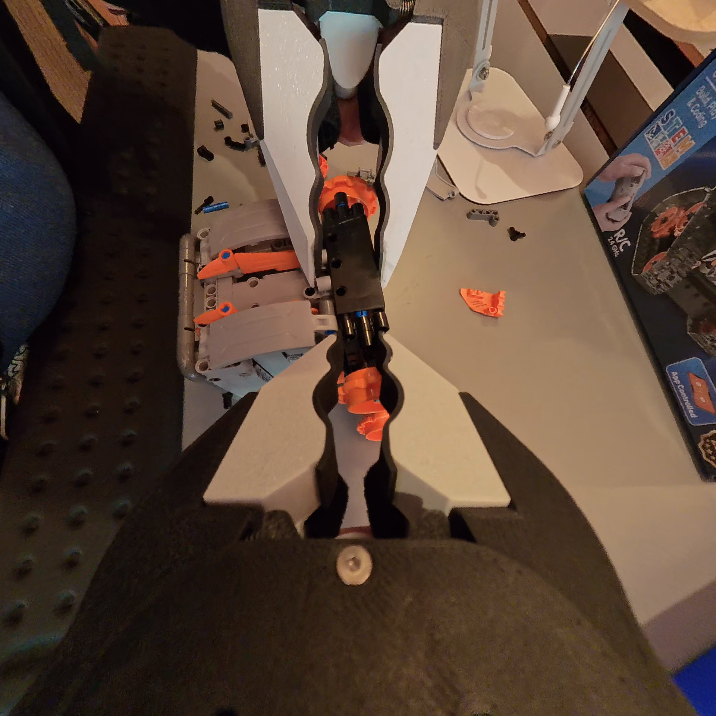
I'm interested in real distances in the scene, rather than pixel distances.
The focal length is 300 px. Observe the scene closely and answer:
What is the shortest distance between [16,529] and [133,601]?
21.5cm

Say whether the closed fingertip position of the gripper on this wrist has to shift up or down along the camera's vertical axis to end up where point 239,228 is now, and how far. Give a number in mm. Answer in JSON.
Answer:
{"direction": "up", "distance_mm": 54}

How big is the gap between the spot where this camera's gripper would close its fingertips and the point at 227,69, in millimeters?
431

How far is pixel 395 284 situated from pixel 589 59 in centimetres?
24.9

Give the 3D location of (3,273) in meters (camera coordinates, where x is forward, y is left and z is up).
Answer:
(0.171, 0.202, 0.048)

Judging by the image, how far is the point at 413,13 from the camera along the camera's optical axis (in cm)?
11.4

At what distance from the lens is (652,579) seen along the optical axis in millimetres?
217

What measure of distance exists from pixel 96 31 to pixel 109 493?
0.598 metres

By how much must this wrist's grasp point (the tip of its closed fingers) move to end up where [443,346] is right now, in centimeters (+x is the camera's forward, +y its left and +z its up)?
(11.4, -7.5, -0.5)

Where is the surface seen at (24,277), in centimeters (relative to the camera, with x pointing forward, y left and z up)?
(18.6, 20.6, 5.0)

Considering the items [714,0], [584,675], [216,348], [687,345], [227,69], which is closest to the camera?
[584,675]

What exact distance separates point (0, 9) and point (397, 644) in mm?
388

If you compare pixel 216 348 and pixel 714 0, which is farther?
pixel 714 0

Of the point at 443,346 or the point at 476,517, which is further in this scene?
the point at 443,346

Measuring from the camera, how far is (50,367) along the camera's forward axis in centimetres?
20.7

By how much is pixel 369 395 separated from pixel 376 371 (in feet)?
0.037

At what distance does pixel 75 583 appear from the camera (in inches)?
6.67

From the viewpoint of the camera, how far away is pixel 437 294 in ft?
0.936

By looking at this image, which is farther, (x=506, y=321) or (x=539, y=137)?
(x=539, y=137)

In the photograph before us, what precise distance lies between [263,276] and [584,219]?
36.9 centimetres

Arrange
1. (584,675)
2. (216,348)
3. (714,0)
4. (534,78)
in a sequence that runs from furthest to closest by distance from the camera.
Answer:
(534,78) > (714,0) > (216,348) > (584,675)

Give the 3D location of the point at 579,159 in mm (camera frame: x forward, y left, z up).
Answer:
(375, -276, 247)

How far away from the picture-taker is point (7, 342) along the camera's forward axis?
0.185 metres

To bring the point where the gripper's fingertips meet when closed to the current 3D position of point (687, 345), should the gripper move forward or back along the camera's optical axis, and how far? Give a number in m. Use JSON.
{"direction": "forward", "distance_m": 0.101}

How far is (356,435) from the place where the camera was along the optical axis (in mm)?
233

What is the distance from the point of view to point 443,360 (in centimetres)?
26.2

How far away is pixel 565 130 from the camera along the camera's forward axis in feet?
1.076
